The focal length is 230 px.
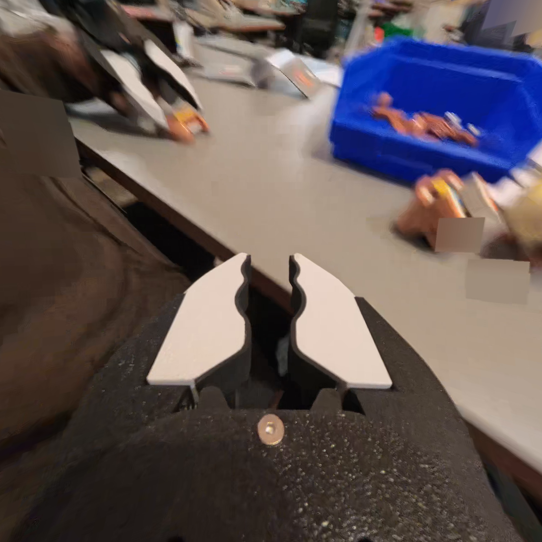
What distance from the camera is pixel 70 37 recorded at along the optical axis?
0.943 ft

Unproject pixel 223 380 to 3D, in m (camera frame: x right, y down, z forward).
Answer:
(-0.014, 0.034, 0.070)

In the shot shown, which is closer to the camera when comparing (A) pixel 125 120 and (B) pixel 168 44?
(A) pixel 125 120

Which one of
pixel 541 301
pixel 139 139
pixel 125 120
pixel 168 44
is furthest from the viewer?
pixel 168 44

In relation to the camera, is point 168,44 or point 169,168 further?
point 168,44

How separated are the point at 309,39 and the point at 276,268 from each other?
4212 millimetres

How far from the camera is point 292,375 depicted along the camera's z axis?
0.077m

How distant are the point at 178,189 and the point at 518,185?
1.380ft

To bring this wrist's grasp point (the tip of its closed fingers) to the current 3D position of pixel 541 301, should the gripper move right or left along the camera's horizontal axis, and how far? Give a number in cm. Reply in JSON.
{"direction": "right", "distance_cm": 22.2}

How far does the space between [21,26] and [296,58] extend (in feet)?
6.499

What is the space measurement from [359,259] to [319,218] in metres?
0.063

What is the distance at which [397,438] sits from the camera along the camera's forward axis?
0.049 meters

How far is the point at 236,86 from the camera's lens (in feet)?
1.650

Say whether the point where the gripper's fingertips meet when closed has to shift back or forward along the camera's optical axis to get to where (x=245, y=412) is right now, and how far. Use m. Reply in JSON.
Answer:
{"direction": "back", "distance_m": 0.091}

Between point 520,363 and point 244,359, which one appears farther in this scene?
point 520,363

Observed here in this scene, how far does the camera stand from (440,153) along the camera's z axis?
0.808 ft

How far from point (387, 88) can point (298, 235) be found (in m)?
0.441

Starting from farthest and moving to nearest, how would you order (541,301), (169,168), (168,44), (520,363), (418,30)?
(418,30)
(168,44)
(169,168)
(541,301)
(520,363)

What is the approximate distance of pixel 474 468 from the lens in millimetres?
48

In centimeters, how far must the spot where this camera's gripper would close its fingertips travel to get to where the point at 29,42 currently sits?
44.3

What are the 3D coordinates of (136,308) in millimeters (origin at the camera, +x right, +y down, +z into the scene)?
(-124, 35, 210)

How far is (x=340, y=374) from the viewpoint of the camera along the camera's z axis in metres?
0.065

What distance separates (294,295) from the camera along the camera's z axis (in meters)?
0.103

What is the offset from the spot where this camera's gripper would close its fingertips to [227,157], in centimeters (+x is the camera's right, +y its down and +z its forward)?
(-5.8, -14.5, 16.2)

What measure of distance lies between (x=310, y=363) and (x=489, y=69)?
22.89 inches

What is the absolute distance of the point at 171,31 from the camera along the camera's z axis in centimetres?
57.7

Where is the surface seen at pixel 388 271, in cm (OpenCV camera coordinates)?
(10.1, 0.1, 19.7)
